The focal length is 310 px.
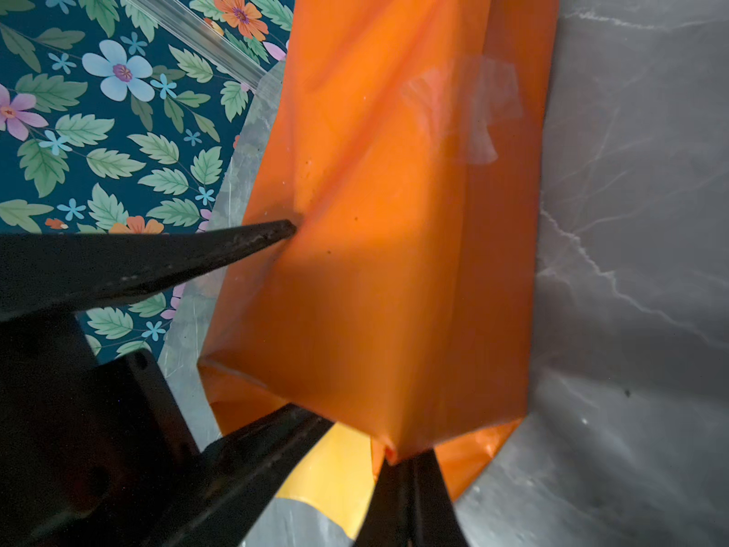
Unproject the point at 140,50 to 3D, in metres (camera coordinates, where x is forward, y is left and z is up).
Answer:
(0.588, 0.385, 0.366)

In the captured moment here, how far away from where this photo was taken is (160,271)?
10.3cm

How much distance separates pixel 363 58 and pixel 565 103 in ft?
0.308

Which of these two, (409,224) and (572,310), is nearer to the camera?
(409,224)

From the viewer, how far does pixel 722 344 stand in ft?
0.240

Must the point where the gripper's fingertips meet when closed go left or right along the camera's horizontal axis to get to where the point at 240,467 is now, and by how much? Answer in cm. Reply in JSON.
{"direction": "left", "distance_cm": 5.4}

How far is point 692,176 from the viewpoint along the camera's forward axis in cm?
8.6

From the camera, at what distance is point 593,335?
0.098 metres

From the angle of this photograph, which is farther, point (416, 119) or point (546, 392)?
point (546, 392)

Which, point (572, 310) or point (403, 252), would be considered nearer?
point (403, 252)

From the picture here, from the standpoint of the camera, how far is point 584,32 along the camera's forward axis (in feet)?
0.425

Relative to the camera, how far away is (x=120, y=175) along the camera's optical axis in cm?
58.8

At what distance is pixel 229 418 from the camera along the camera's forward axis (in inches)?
6.55

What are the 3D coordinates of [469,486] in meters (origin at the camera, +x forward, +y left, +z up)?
(0.119, -0.042, -0.079)

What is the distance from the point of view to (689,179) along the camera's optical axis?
0.087 m

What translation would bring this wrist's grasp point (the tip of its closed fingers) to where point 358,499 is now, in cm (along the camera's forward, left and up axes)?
(6.2, 1.5, -5.7)

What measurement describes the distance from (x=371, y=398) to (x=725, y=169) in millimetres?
127

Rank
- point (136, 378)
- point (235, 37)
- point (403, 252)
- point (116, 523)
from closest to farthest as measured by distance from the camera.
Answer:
1. point (403, 252)
2. point (116, 523)
3. point (136, 378)
4. point (235, 37)

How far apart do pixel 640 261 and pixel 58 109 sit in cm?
75.5

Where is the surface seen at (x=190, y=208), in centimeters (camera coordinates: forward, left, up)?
(64.9, 33.1, 12.0)

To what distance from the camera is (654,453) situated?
7.9 centimetres

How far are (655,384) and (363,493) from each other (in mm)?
134

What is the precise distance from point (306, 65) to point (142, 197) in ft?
1.943

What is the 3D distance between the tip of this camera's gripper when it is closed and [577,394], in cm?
6.2

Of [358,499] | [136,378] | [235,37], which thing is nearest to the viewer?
[136,378]

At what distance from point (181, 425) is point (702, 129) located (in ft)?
0.745

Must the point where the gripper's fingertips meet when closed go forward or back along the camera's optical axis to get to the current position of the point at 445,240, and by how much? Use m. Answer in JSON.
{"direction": "back", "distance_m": 0.021}
